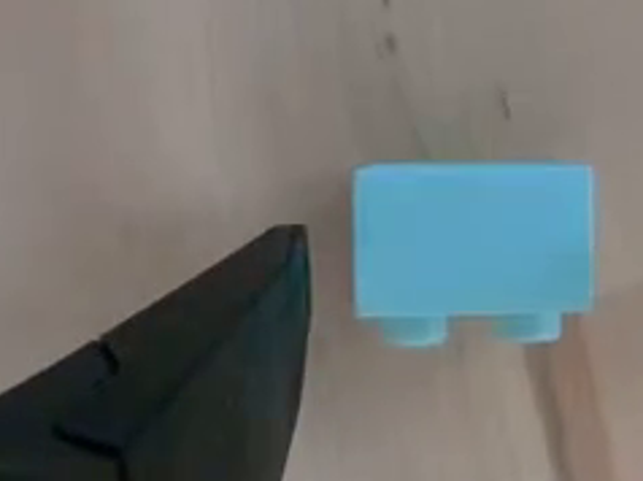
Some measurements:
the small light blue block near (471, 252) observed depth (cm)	11.6
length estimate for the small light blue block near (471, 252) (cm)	3.2
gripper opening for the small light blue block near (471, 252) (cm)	2.0
